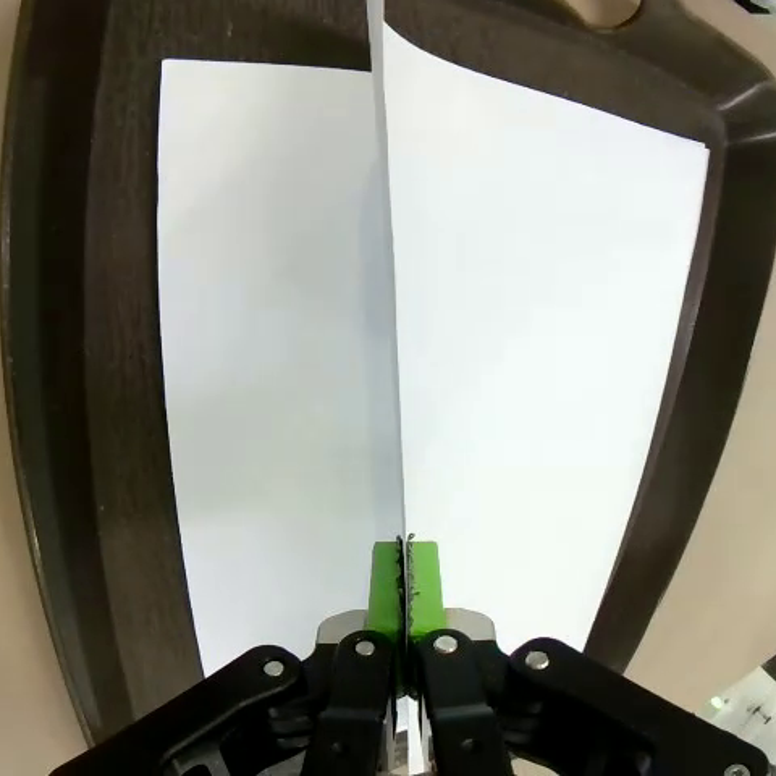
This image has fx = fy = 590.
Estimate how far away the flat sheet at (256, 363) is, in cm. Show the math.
Real size ≈ 7.3 cm
Endpoints: (164, 368), (395, 356)
Size in the image = sqrt((395 - 164)^2 + (368 - 356)^2) = 231 px
Depth = focal length * real size / size in the image = 590 * 7.3 / 231 = 18.6 cm
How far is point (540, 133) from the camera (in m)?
0.18
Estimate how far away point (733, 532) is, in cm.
35.9
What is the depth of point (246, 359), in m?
0.17
